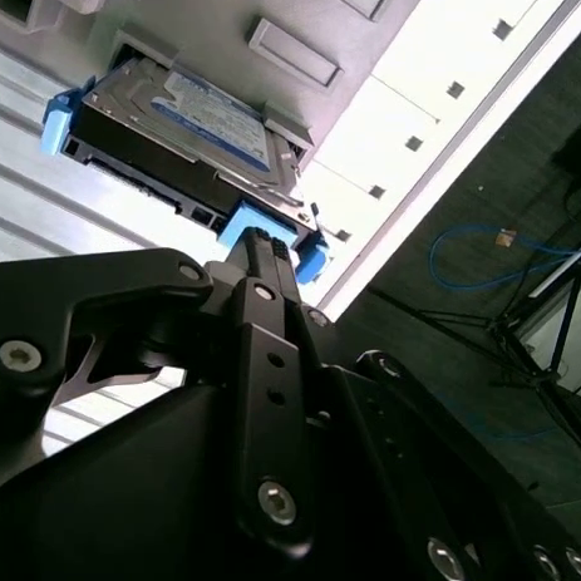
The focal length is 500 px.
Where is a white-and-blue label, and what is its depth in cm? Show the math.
Position in the image: (201, 107)
Opposite edges: (164, 87), (266, 146)
Size in the image = sqrt((266 - 164)^2 + (146 - 87)^2) = 118 px
Physical size ≈ 5.8 cm
Distance = focal length * physical size / size in the image = 500 * 5.8 / 118 = 24.6 cm
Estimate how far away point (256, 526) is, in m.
0.061
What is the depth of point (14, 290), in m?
0.084
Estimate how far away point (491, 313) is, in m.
1.379
